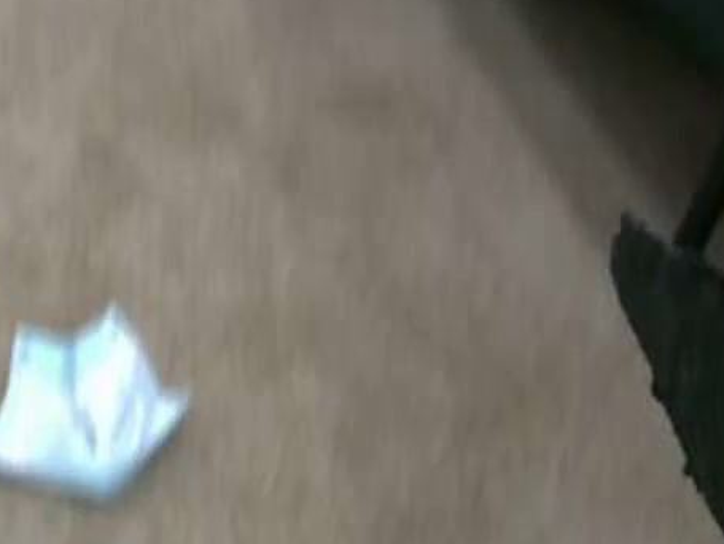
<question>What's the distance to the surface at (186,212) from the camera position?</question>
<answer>67.8 cm</answer>
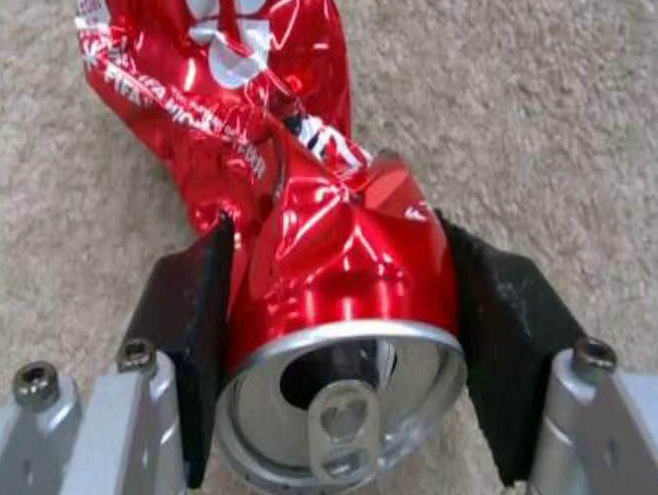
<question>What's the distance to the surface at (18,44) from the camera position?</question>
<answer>15.9 cm</answer>
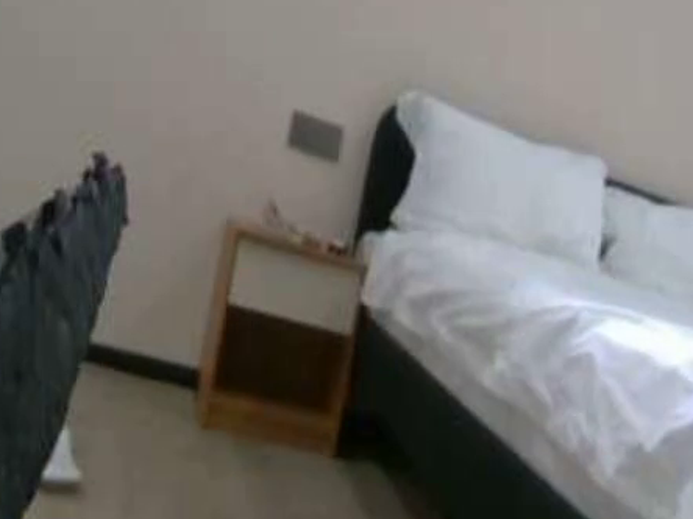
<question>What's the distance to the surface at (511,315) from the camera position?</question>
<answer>137.6 cm</answer>
